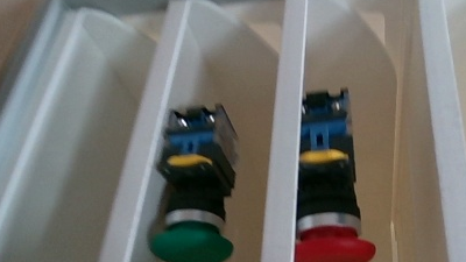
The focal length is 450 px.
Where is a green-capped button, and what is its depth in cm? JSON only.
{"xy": [191, 242], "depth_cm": 20.1}
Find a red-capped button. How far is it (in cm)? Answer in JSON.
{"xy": [326, 248], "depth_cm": 18.3}
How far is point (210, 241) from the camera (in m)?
0.202
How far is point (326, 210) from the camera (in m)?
0.185
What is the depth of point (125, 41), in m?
0.274
